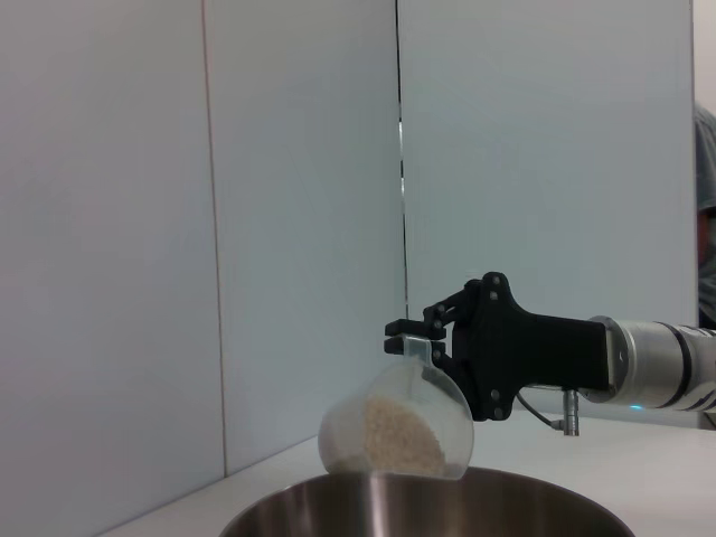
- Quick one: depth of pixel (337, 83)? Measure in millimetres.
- 914 millimetres
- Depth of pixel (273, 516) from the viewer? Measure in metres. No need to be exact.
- 0.41 metres
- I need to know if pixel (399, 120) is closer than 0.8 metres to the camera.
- no
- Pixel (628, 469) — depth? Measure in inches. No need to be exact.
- 28 inches
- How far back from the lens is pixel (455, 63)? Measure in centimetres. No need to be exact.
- 100 centimetres
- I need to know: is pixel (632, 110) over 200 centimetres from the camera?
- no
